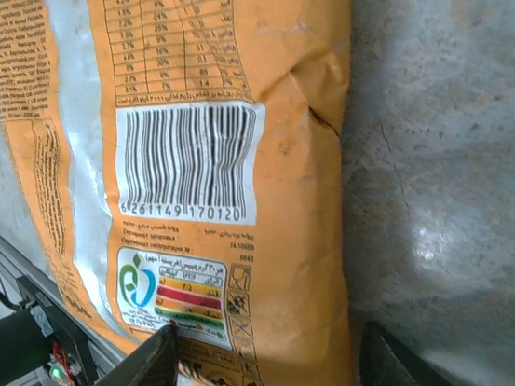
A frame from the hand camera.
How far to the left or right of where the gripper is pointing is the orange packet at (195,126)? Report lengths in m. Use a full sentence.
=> The arm's lateral step to align the jaws with the orange packet at (195,126) is 0.018m left.
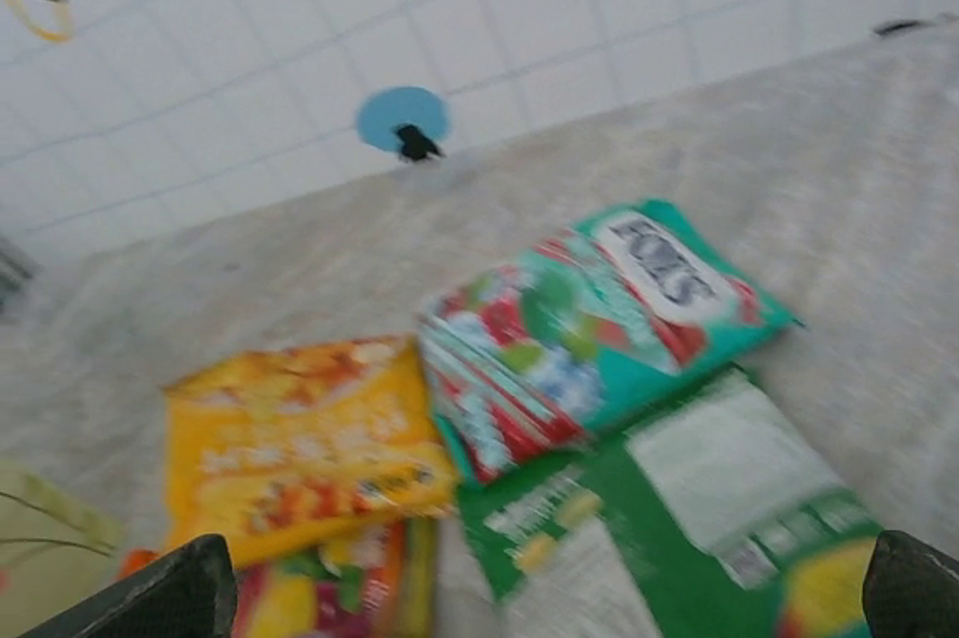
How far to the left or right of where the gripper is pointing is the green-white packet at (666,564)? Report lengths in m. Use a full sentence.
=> The arm's lateral step to align the jaws with the green-white packet at (666,564) is 0.037m right.
